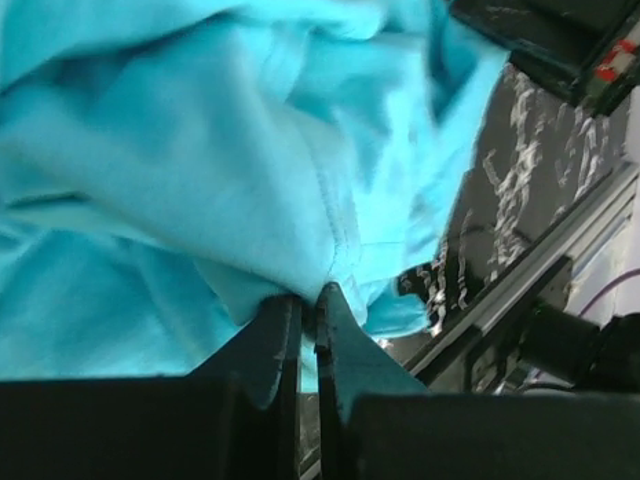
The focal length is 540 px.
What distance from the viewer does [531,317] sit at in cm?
51.6

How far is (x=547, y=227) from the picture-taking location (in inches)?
20.40

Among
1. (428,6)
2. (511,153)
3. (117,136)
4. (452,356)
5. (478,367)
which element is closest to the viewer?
(117,136)

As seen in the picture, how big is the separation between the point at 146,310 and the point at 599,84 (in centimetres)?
22.3

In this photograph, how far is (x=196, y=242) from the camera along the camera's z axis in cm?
13.2

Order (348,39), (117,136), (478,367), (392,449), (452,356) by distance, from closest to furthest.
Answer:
(392,449)
(117,136)
(348,39)
(452,356)
(478,367)

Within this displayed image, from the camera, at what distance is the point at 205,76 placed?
14.3 cm

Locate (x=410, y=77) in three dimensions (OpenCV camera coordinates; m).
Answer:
(0.037, -0.066, 0.214)

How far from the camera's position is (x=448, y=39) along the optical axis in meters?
0.281

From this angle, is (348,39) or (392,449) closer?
(392,449)

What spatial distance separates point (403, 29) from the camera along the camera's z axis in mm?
245

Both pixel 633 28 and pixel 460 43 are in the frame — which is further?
pixel 460 43

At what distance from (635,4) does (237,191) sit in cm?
21.9

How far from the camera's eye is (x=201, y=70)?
14.4 centimetres

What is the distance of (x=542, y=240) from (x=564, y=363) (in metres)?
0.118

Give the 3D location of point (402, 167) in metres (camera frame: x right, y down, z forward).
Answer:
(0.032, -0.029, 0.209)

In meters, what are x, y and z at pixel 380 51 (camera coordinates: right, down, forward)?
(0.024, -0.074, 0.208)

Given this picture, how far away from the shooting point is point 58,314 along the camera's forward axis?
16.1 cm

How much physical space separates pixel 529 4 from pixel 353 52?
127 millimetres

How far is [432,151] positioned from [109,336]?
0.165 m

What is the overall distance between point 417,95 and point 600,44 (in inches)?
3.98

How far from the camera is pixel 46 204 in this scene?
14.2 cm
